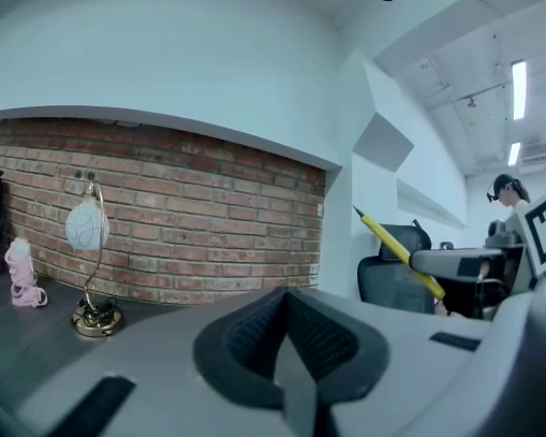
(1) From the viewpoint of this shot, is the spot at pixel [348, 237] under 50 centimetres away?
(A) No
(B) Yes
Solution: (A)
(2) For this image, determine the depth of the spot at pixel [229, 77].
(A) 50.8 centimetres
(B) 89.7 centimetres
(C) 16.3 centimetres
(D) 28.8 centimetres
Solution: (A)
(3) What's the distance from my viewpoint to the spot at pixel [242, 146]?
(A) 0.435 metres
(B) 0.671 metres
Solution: (B)
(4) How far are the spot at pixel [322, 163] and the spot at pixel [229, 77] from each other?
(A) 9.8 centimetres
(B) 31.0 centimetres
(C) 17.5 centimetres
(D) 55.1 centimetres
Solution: (D)
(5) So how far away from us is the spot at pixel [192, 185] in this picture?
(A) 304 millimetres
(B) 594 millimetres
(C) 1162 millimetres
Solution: (B)
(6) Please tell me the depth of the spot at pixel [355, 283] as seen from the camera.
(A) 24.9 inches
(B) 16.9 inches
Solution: (A)
